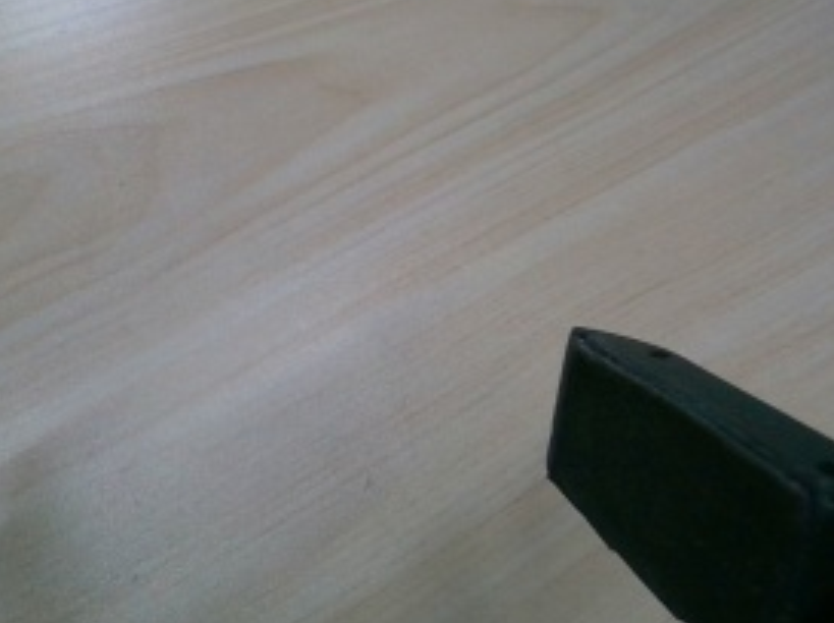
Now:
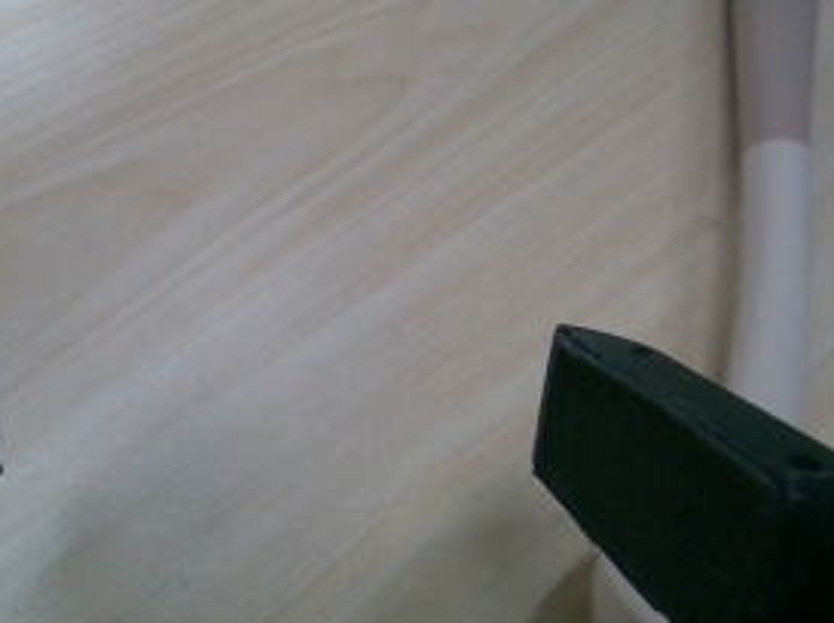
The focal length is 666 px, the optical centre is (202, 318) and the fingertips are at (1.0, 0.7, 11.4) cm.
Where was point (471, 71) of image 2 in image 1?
[667, 10]
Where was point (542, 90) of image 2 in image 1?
[744, 35]
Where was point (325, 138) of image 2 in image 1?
[512, 57]
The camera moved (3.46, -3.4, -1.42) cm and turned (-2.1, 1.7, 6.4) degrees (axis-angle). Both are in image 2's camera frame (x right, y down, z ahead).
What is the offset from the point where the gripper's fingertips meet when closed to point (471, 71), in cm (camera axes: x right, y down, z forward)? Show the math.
Same point in image 1: (667, 10)
Lens distortion: small
Corrected for the turn = (667, 10) rotated by (2.1, -1.7, -6.4) degrees = (608, -63)
Parallax in x = 608 - 471 = 137 px
Pixels from centre = 608 - 202 = 406 px
Depth = (focal length · move right - pixels from centre · move ahead) / parallax = (666 · 3.46 - 406 · (-1.42)) / 137 = (2304.36 - (-576.52)) / 137 = 2880.88 / 137 = 21.0 cm
Right of the camera = (x - centre x) · depth / focal length = (471 - 202) · 21.0 / 666 = 8.5 cm
Down from the camera = (y - centre y) · depth / focal length = (71 - 318) · 21.0 / 666 = -7.8 cm
From the fingertips = (right, down, depth) - fingertips = (8.5, -7.8, 21.0) - (1.0, 0.7, 11.4) = (7.5, -8.5, 9.6) cm
Would closing now pinch that exact spot? no
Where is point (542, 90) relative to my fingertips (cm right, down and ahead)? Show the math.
Same point in image 1: (744, 35)
Lens distortion: small
Corrected for the turn = (744, 35) rotated by (2.1, -1.7, -6.4) degrees = (685, -45)
Parallax in x = 685 - 542 = 143 px
Pixels from centre = 685 - 202 = 483 px
Depth = (focal length · move right - pixels from centre · move ahead) / parallax = (666 · 3.46 - 483 · (-1.42)) / 143 = (2304.36 - (-685.86)) / 143 = 2990.22 / 143 = 20.9 cm
Right of the camera = (x - centre x) · depth / focal length = (542 - 202) · 20.9 / 666 = 10.7 cm
Down from the camera = (y - centre y) · depth / focal length = (90 - 318) · 20.9 / 666 = -7.2 cm
From the fingertips = (right, down, depth) - fingertips = (10.7, -7.2, 20.9) - (1.0, 0.7, 11.4) = (9.7, -7.9, 9.5) cm
Would closing now pinch that exact spot? no
